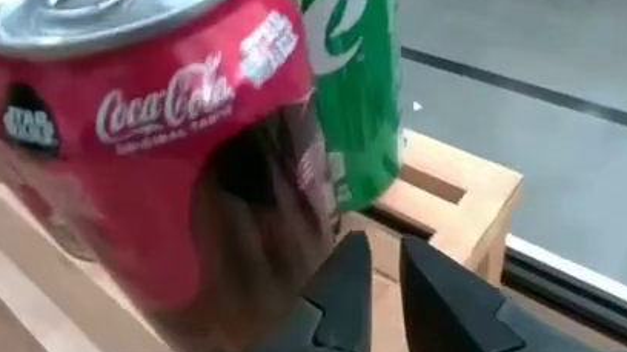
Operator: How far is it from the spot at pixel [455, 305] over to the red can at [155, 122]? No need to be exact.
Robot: 6 cm
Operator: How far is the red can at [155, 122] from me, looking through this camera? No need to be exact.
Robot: 8 cm
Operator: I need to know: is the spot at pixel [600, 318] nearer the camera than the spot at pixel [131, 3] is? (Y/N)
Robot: N
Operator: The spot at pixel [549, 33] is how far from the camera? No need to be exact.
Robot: 201 cm
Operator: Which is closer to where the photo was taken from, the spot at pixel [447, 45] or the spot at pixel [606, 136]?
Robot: the spot at pixel [606, 136]
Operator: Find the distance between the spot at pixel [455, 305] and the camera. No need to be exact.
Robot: 7 cm
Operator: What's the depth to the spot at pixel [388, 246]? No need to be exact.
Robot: 19 cm
